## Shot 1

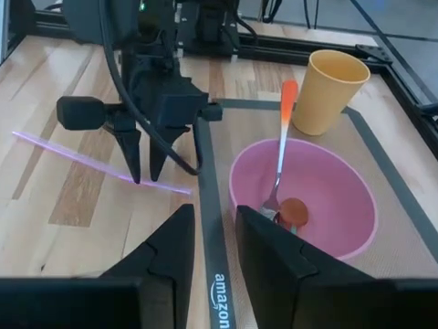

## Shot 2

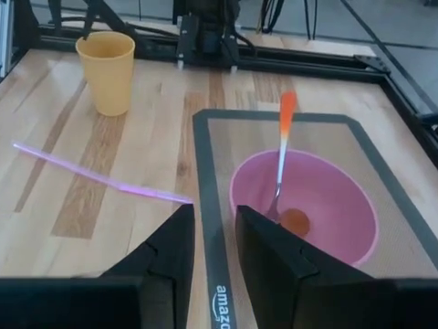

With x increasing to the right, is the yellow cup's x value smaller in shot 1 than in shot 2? no
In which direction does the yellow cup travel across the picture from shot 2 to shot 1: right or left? right
